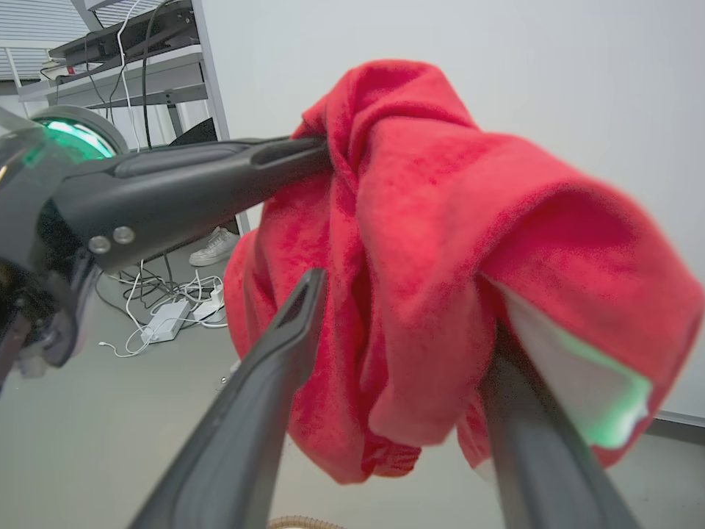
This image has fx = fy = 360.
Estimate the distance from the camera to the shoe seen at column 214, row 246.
1.771 meters

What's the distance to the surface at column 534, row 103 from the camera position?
0.477 meters

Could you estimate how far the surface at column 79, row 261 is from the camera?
0.101 meters

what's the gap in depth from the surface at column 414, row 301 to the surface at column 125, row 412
0.816 meters

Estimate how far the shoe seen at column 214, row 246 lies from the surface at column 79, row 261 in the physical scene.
1.768 meters

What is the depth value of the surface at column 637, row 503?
0.495 meters

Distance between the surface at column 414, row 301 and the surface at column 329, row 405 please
0.058 meters

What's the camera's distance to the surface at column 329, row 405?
0.112 meters

